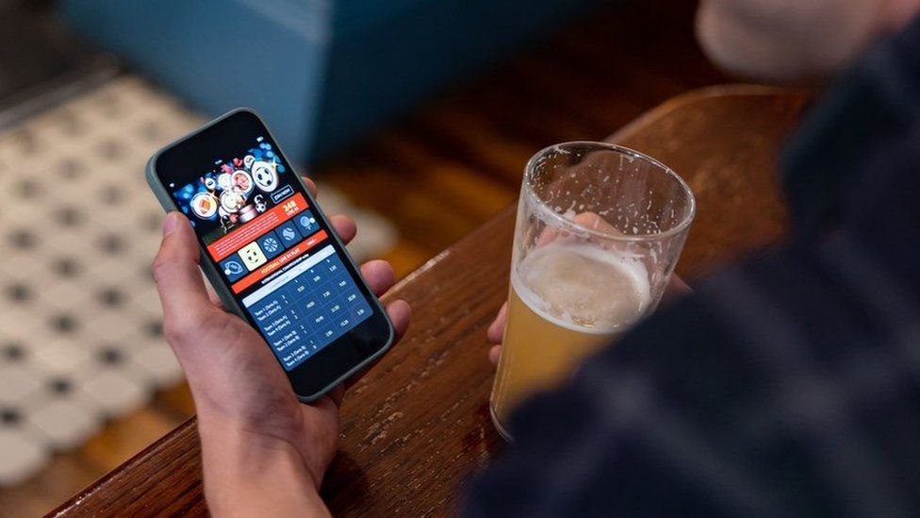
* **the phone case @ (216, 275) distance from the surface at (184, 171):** 54 mm
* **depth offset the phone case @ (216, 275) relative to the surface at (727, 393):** 320 mm
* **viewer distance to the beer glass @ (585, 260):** 824 mm
